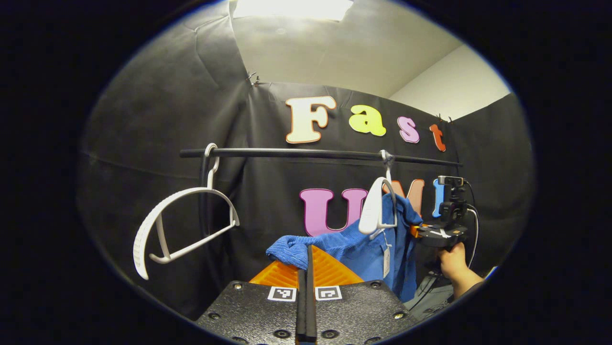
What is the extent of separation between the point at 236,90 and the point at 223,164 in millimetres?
411

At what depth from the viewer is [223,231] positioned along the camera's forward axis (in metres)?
0.279

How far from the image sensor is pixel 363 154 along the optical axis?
29.9 centimetres

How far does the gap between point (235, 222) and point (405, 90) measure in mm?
2652

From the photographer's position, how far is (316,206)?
0.680 metres

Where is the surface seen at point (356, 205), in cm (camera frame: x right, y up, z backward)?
(25.0, -16.5, -69.2)

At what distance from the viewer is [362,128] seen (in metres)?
0.756

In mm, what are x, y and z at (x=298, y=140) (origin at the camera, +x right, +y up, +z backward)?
(-30, 185, -708)

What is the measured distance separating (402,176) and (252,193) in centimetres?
77.5

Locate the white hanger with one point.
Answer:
[377,211]

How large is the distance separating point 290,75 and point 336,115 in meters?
1.525

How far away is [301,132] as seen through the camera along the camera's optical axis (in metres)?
0.715

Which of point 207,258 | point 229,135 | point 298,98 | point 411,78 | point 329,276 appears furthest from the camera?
point 411,78

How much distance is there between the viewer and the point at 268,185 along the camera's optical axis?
667 millimetres

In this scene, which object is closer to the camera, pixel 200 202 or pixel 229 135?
pixel 200 202

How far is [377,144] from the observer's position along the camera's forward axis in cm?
75.3

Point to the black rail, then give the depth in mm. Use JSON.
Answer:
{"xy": [311, 154], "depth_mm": 276}

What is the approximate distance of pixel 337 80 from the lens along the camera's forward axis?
174.5 centimetres

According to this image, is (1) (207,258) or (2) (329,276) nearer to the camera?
(2) (329,276)
